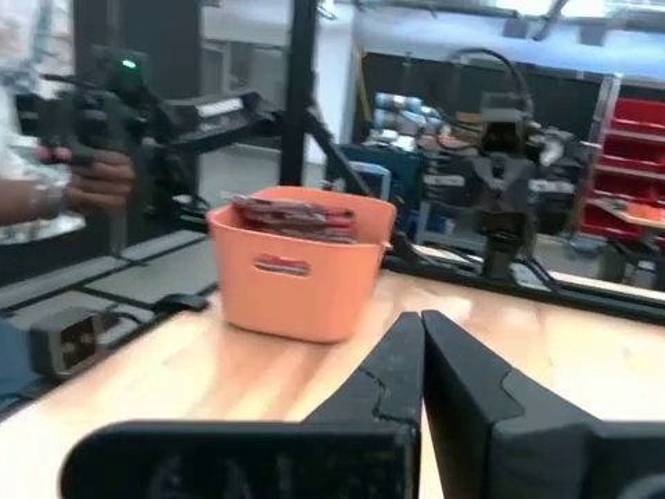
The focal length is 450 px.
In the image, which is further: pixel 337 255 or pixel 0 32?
pixel 0 32

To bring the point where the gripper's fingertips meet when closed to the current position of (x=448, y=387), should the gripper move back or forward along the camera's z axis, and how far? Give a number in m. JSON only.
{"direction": "back", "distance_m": 0.031}

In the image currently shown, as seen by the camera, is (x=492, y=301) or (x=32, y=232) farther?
(x=32, y=232)

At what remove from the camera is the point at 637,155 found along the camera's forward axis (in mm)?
3354

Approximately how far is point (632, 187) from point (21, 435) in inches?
160.66

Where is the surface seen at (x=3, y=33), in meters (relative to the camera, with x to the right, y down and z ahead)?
(-1.446, -0.953, 2.113)

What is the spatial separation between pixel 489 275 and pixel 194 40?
10.476ft

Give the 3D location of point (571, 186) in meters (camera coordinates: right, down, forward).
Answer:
(0.273, -0.072, 0.487)

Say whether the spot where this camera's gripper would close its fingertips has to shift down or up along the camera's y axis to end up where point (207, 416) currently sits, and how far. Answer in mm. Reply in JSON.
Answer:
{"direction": "down", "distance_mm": 112}

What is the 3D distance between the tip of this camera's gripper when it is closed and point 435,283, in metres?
0.610

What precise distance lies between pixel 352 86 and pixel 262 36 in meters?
0.936

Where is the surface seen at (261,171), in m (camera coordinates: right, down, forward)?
(-0.643, -0.721, 4.202)

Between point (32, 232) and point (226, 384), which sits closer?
point (226, 384)

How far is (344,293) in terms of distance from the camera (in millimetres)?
457

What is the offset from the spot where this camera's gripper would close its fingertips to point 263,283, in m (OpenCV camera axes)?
(-0.089, 0.015, 0.354)

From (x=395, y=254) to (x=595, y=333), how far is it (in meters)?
0.323

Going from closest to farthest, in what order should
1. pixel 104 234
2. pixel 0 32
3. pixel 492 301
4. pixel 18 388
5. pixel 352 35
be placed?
pixel 18 388
pixel 492 301
pixel 0 32
pixel 104 234
pixel 352 35

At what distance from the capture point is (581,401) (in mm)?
422

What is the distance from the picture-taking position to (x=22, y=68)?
221.1cm

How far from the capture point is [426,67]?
12.165ft

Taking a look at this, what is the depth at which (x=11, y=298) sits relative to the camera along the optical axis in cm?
230.8

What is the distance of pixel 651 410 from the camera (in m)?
0.415

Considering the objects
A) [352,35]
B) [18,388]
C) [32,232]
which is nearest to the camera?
[18,388]

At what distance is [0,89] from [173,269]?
1251mm

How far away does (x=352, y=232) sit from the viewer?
67.8cm

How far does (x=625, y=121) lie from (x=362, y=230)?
143.82 inches

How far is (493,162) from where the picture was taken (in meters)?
0.512
